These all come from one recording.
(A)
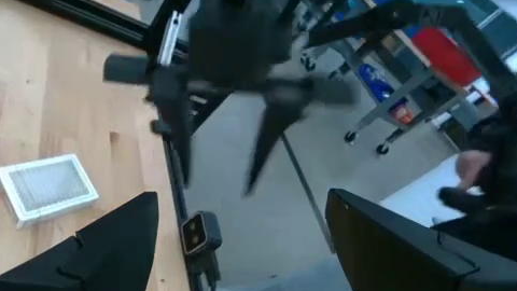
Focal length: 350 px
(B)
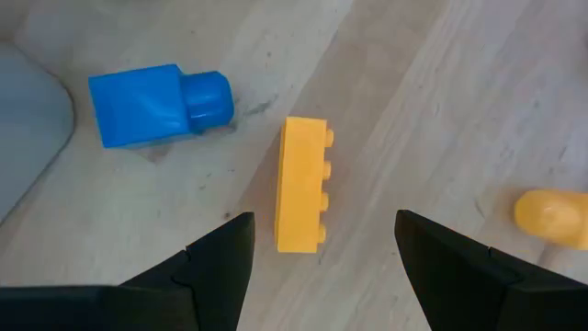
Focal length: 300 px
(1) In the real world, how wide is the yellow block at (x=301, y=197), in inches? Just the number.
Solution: 0.8
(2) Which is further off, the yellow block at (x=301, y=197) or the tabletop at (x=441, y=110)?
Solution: tabletop
